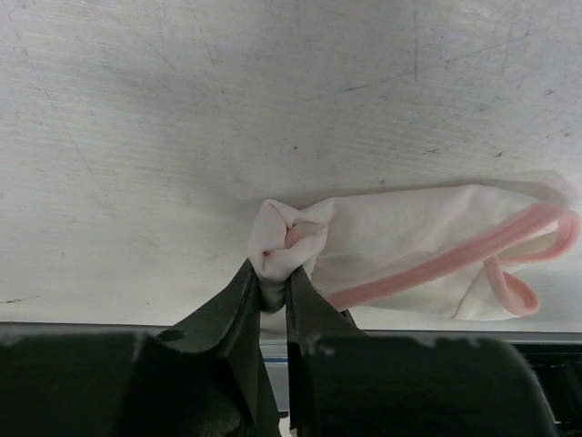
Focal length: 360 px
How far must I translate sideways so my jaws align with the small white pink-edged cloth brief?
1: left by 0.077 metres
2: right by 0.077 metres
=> 2
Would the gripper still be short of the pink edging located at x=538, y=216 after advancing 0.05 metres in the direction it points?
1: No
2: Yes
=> 1
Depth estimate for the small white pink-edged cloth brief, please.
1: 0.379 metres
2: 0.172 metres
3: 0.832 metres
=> 2
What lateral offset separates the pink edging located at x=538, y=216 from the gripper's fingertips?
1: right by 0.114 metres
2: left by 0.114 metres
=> 1
